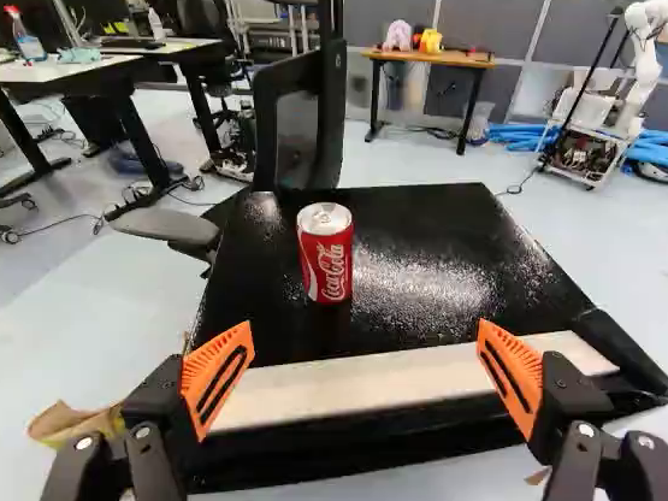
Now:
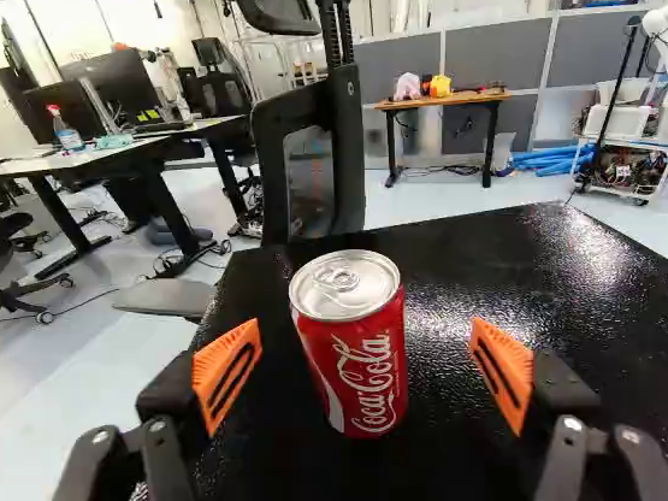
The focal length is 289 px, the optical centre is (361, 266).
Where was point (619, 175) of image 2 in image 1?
[575, 159]
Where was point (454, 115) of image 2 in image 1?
[440, 75]
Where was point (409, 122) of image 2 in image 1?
[396, 75]
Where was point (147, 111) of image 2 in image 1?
[115, 23]
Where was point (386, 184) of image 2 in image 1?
[366, 139]
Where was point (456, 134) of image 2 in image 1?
[440, 95]
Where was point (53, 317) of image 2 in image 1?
[19, 237]
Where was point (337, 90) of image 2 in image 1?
[326, 62]
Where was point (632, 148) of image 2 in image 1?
[590, 136]
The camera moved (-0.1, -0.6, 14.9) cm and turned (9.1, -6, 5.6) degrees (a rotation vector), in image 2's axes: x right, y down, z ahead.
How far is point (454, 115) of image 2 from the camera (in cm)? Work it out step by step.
Match in image 1: (440, 75)
Lens distortion: small
With the camera's turn undone = (440, 75) rotated by (-9.1, 6, -5.6) degrees = (449, 123)
Disparity in y = 123 − 115 = 8 px, too small to triangulate
Depth ≈ 272.1 cm
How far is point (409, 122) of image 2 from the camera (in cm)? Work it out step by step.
Match in image 1: (396, 75)
Lens distortion: small
With the camera's turn undone = (396, 75) rotated by (-9.1, 6, -5.6) degrees = (407, 129)
Disparity in y = 129 − 122 = 7 px, too small to triangulate
Depth ≈ 290.6 cm
